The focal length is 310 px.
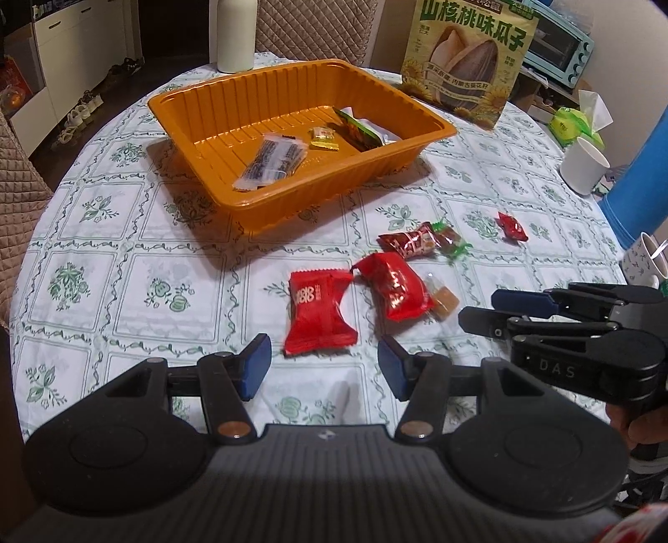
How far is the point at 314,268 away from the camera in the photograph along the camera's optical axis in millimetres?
245

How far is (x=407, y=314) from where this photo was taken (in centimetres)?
20.7

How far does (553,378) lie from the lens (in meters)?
0.12

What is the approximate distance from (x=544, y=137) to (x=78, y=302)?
2.700 feet

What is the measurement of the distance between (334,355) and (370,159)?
0.15m

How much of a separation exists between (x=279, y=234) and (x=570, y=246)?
37.6 cm

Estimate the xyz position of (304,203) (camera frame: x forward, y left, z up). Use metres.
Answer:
(0.265, 0.019, 0.052)

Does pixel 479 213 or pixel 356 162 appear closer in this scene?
pixel 356 162

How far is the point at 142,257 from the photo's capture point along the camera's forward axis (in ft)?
0.74

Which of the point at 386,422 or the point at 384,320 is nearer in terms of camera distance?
the point at 386,422

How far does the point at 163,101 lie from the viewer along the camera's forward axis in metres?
0.26

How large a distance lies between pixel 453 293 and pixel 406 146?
0.13m

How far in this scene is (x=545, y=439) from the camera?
0.05 meters

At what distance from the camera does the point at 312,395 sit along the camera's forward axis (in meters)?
0.19

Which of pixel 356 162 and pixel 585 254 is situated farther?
pixel 585 254

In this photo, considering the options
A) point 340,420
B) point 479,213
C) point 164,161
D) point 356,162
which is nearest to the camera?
point 340,420

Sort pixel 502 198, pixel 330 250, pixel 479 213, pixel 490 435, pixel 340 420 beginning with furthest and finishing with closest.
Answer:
1. pixel 502 198
2. pixel 479 213
3. pixel 330 250
4. pixel 340 420
5. pixel 490 435

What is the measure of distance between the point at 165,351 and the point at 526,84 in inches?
55.87

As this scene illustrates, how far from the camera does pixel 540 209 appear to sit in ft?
1.16

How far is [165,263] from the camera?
8.90 inches

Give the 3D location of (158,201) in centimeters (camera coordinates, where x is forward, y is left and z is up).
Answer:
(26.0, 15.9, 5.9)

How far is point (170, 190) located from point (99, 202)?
81 millimetres

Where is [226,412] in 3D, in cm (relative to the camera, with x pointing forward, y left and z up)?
(6.6, 2.4, -3.6)
